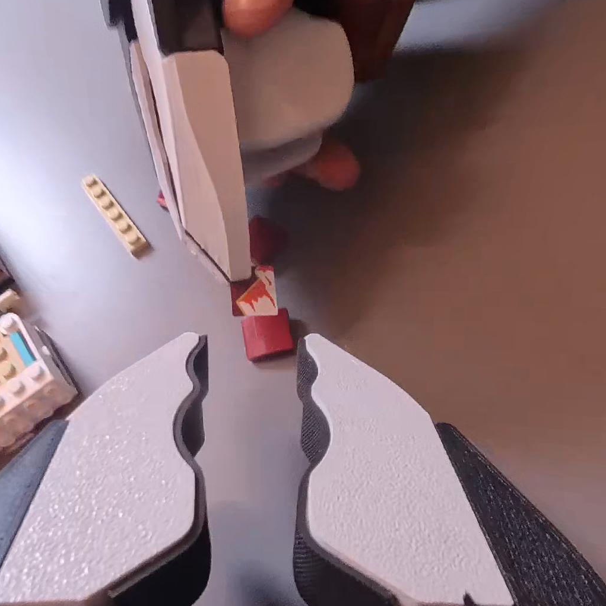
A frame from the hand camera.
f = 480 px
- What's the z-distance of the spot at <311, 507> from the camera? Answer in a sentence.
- I'd estimate 0.073 m.
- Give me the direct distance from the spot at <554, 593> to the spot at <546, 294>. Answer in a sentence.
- They're about 0.123 m apart.
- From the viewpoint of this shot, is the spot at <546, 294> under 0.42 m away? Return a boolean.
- True
